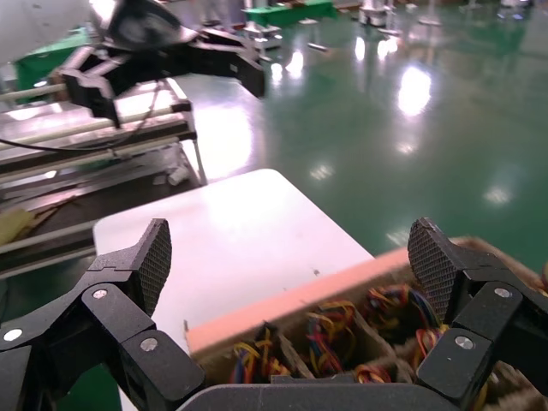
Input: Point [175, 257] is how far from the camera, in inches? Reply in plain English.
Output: Looking through the camera, point [175, 257] is about 35.7in away.
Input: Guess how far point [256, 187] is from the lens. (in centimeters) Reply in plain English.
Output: From where the picture was taken, point [256, 187] is about 114.4cm away.
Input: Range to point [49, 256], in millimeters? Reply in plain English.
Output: In this image, the depth of point [49, 256] is roughly 1434mm.
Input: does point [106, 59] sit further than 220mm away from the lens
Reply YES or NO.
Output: YES
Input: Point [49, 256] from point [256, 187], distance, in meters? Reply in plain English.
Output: Point [49, 256] and point [256, 187] are 0.916m apart.
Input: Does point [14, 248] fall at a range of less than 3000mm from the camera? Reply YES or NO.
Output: YES
